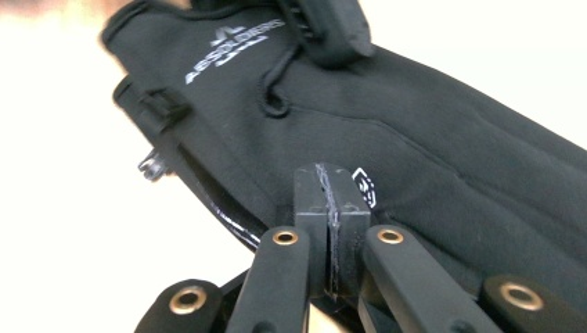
[request] Camera distance of the surface at (456, 240)?
[A] 8.2 cm [B] 23.8 cm [C] 16.7 cm [D] 11.7 cm
[reply] D
[request] Depth to the surface at (551, 237), please.
[A] 2.5 cm [B] 23.5 cm [C] 11.1 cm [D] 5.3 cm
[reply] C
[request] Please report the distance between the lens and the surface at (320, 239).
[A] 4.0 cm [B] 2.1 cm [C] 7.5 cm
[reply] C
[request] How far away from the viewer does the surface at (305, 63) sit?
[A] 34.7 cm [B] 7.9 cm [C] 72.8 cm [D] 16.5 cm
[reply] D
[request] How far from the camera would you say the surface at (436, 146) is?
[A] 8.9 cm [B] 19.9 cm [C] 29.7 cm [D] 13.3 cm
[reply] D
[request] Compute the depth of the surface at (517, 232) in camera coordinates.
[A] 34.7 cm [B] 11.2 cm [C] 6.4 cm [D] 19.8 cm
[reply] B
[request] Distance between the surface at (493, 229) and the surface at (456, 240) please
[reply] 1.4 cm.
[request] Find the distance between the surface at (305, 63) and the surface at (436, 146).
[A] 14.8 cm [B] 49.1 cm [C] 26.9 cm [D] 8.1 cm
[reply] D
